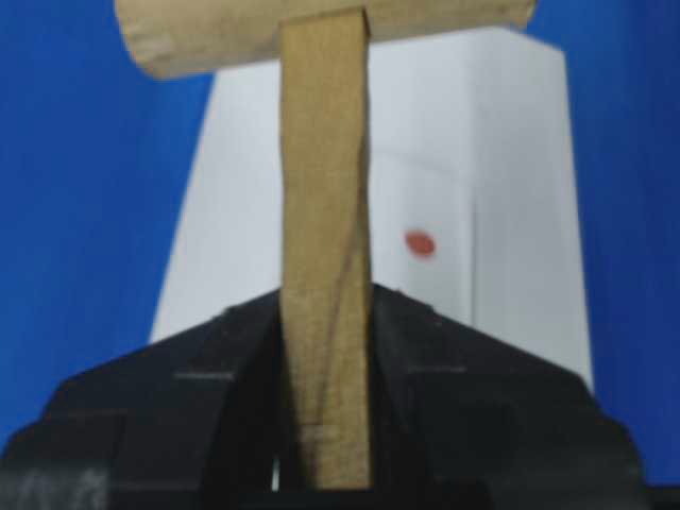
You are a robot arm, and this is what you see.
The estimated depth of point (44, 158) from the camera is 305 mm.
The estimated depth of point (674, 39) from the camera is 529 mm.
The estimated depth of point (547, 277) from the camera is 391 mm.
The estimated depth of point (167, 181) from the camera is 325 mm.
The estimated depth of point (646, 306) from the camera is 416 mm.
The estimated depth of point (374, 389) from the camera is 137 mm.
